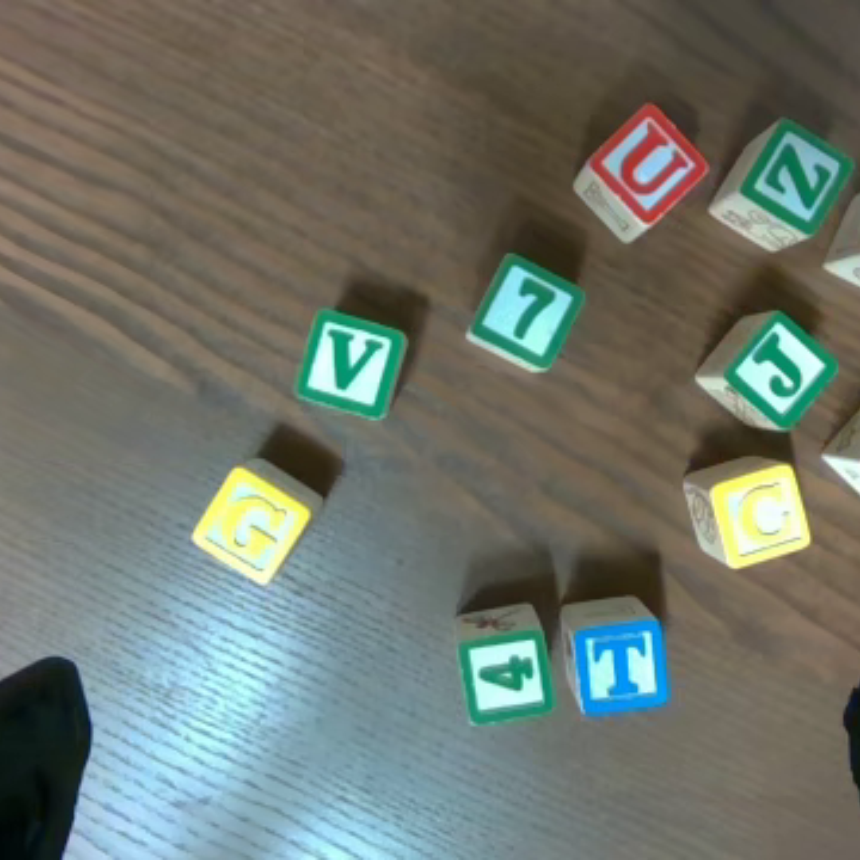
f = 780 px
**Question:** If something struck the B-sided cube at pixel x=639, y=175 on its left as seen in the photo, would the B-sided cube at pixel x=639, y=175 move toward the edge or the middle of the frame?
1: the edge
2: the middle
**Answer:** 1

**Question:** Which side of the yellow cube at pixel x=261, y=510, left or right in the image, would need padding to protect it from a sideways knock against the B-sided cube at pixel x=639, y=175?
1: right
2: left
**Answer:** 1

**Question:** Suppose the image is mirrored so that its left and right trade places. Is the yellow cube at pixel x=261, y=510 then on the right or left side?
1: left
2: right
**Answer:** 2

